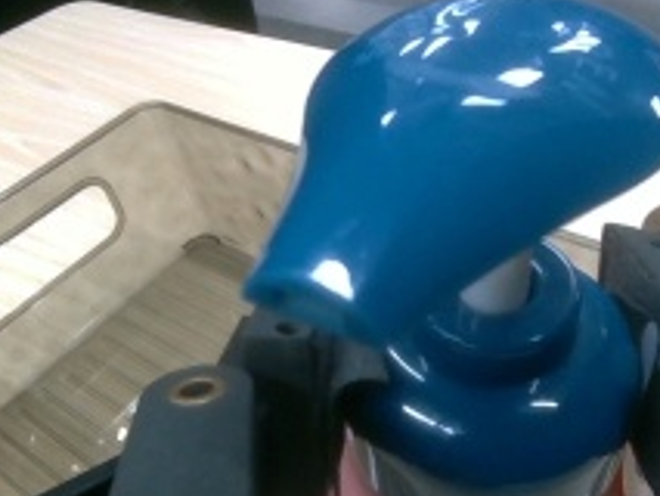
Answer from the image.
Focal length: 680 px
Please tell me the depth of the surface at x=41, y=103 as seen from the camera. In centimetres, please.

Looks like 47.5 cm.

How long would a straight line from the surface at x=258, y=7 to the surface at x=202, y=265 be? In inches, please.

Roughly 76.3 in.

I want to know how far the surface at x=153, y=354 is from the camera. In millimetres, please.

It's roughly 291 mm from the lens.

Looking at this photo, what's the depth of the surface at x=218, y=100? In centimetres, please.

I'd estimate 44.2 cm.

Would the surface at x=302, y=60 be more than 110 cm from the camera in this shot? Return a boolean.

False

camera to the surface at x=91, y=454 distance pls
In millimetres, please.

Depth: 261 mm.

